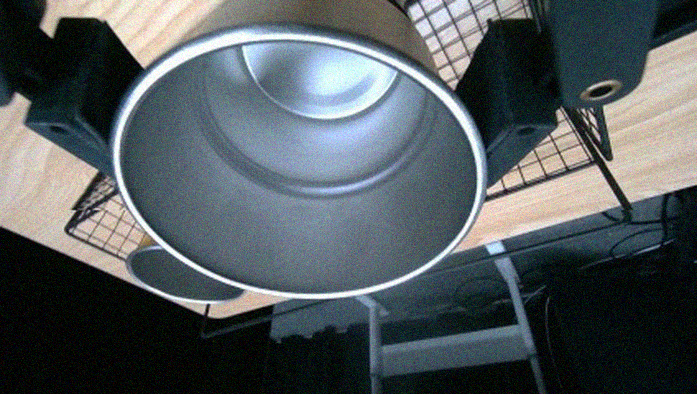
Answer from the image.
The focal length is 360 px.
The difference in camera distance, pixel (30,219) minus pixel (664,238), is -105 cm.
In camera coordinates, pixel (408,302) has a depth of 196 cm.
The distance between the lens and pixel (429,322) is 211 cm.
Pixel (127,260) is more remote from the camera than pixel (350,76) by 13 cm.
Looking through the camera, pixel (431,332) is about 207 cm away.
